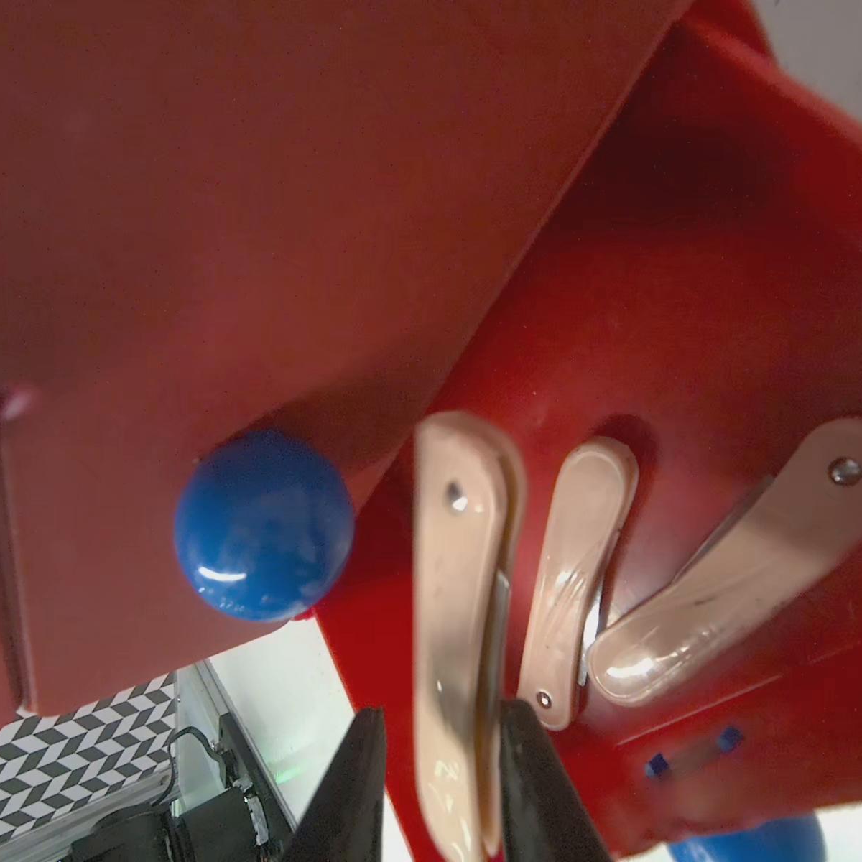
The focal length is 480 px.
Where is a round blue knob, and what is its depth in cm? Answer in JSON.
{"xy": [263, 516], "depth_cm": 7.7}
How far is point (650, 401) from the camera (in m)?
0.134
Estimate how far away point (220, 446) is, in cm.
8.1
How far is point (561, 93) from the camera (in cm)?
6.7
